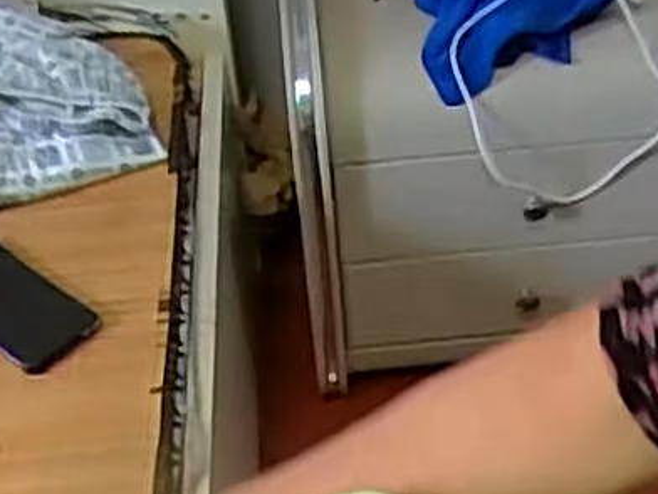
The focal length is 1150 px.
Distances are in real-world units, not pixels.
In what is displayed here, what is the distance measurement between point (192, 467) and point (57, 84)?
15.45 inches

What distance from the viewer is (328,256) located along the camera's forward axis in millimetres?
1238

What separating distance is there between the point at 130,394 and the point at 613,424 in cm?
50.3

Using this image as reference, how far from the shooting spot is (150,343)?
2.957ft

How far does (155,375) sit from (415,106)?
15.66 inches

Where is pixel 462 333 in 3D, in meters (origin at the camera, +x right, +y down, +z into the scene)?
(0.153, 0.099, 1.314)

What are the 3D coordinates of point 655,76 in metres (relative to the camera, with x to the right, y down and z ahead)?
(0.313, -0.163, 1.113)

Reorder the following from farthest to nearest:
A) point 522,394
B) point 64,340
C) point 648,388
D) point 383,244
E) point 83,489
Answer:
point 383,244
point 64,340
point 83,489
point 522,394
point 648,388

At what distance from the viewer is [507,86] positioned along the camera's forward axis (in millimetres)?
1093

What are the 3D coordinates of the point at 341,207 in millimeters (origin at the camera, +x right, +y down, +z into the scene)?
(13, -40, 1182)

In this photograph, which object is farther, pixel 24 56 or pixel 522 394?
pixel 24 56

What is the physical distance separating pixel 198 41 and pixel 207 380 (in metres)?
0.462

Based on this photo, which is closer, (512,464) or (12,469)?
(512,464)

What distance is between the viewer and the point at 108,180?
40.88 inches

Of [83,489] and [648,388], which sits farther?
[83,489]

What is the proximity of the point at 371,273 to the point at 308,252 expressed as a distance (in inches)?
2.86

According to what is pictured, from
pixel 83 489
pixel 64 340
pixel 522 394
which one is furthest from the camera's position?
pixel 64 340

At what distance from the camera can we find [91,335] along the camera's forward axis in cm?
91.5

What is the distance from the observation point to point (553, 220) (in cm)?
118.5

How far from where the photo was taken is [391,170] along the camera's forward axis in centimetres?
113.3

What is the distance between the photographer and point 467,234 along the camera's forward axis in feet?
3.895

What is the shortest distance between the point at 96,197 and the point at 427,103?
1.083 feet

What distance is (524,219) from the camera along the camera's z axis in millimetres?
1174
